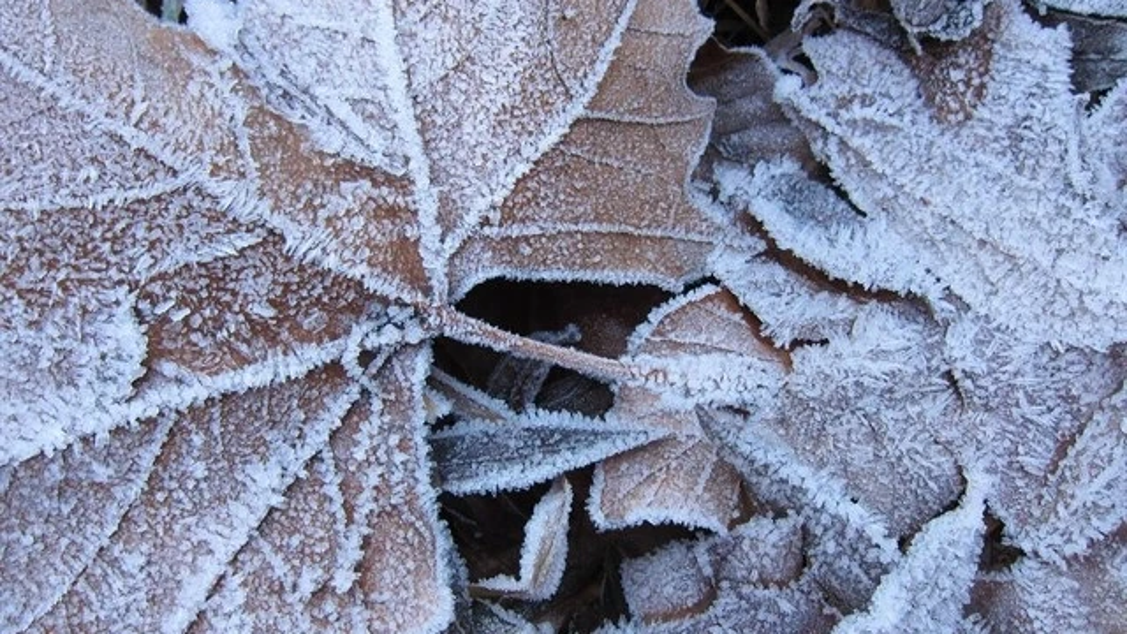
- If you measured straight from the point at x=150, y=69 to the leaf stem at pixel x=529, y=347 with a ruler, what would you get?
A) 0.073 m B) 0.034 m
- A
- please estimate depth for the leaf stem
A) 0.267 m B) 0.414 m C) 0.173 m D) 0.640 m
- A
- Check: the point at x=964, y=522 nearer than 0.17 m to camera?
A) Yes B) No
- B
